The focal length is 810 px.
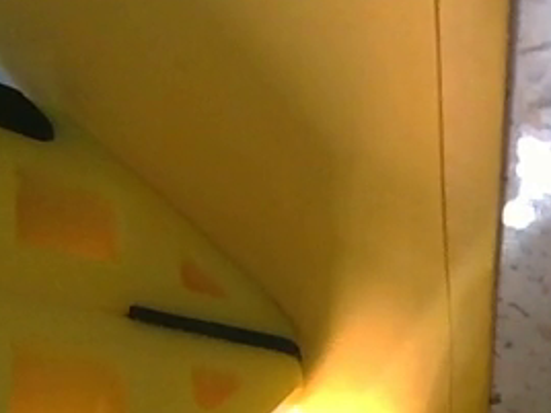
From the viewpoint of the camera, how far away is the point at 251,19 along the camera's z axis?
0.249 ft

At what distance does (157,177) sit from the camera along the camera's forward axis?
0.303 ft

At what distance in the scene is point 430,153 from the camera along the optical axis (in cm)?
7.0

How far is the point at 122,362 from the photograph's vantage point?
0.247 ft

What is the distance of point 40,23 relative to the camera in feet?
0.308

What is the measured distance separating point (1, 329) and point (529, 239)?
4.5 centimetres

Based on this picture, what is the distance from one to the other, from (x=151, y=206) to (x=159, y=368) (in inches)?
0.80

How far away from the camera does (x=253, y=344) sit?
0.087 metres

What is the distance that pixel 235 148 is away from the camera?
8.4cm

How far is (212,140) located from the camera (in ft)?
0.281

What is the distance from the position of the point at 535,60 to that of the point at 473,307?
25mm

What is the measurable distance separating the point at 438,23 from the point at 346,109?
1.3 centimetres

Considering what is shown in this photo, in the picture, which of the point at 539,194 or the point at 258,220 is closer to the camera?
the point at 539,194

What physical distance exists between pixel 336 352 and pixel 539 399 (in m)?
0.024

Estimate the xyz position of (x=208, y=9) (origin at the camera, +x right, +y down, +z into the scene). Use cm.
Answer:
(-0.6, -1.9, 7.8)

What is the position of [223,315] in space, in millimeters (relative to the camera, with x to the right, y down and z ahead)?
(-5, 11, 87)

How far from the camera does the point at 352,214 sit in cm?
7.9

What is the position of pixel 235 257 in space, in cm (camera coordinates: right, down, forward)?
(-0.4, 0.6, 9.2)

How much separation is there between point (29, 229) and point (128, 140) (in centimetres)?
1.4
